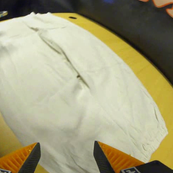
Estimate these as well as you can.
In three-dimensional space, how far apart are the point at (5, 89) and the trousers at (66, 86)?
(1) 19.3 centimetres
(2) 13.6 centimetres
2

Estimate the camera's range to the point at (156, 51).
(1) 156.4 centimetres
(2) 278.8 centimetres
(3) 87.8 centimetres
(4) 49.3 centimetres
4

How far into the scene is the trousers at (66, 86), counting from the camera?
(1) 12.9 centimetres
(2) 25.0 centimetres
2

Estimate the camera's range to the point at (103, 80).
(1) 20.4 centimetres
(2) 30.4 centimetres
2

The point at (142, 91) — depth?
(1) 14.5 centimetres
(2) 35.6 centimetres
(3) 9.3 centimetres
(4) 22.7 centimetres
2

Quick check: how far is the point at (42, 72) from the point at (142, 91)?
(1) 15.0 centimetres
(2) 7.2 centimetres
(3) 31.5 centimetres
3

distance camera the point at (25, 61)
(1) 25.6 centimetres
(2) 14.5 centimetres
1

